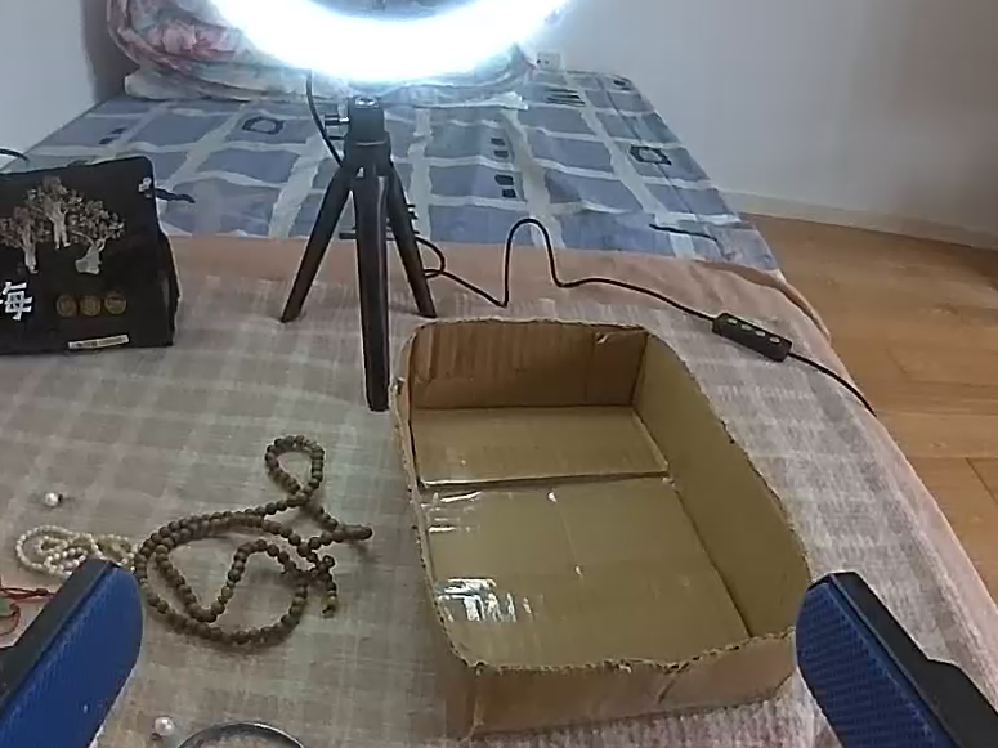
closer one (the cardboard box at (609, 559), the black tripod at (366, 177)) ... cardboard box
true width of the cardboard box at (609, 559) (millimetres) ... 183
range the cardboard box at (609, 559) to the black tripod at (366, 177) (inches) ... 11
